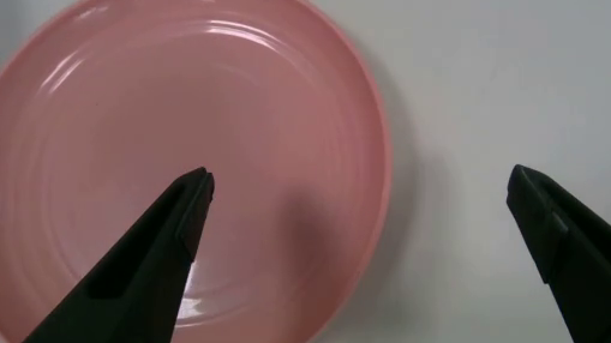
Question: Pixel (465, 202) — depth?
(A) 616 millimetres
(B) 154 millimetres
(C) 308 millimetres
(D) 77 millimetres
Answer: B

Question: Is it pixel (353, 338) or pixel (5, 251) that's farther from the camera?
(A) pixel (5, 251)
(B) pixel (353, 338)
Answer: A

Question: Checking: how far is pixel (492, 288) from my camera right now?
(A) 90 millimetres
(B) 144 millimetres
(C) 36 millimetres
(D) 57 millimetres
Answer: B

Question: From where this photo was taken, how far away is pixel (330, 14)?
(A) 86 millimetres
(B) 184 millimetres
Answer: B

Question: camera to pixel (319, 169) distance pls
(A) 111 millimetres
(B) 165 millimetres
Answer: B

